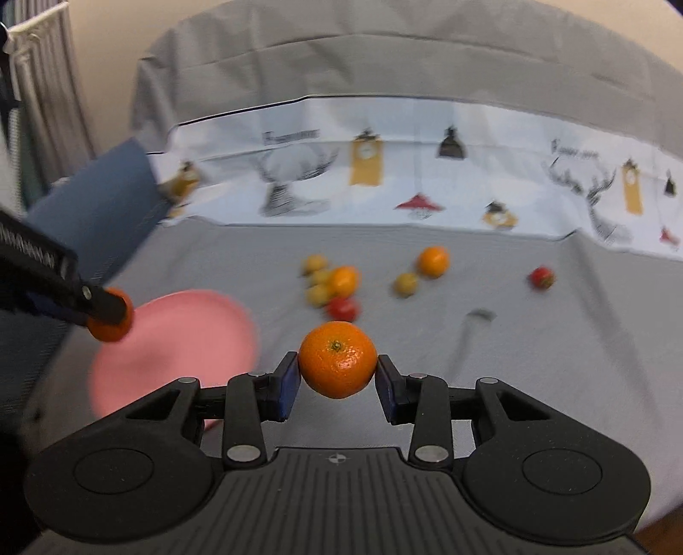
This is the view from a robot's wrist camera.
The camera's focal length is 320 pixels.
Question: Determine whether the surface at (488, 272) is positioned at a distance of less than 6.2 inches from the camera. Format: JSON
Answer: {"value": false}

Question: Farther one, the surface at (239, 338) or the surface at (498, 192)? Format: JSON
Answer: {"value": "surface at (498, 192)"}

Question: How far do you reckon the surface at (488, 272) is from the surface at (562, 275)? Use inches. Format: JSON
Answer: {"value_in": 4.6}

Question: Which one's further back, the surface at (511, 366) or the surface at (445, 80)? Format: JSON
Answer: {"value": "surface at (445, 80)"}

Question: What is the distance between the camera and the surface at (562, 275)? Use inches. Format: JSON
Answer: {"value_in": 14.5}

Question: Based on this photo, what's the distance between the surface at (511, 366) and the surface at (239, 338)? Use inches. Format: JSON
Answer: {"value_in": 11.1}

